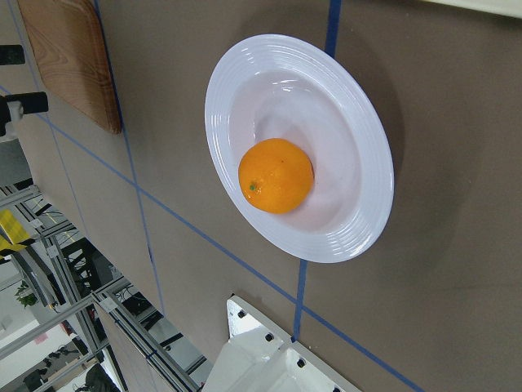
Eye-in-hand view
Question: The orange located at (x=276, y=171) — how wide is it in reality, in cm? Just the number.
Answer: 7.1

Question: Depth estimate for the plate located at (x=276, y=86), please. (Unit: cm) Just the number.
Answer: 34.0

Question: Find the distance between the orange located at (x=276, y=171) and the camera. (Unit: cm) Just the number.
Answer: 34.0

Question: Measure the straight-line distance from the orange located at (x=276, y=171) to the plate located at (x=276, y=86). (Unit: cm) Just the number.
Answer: 7.7

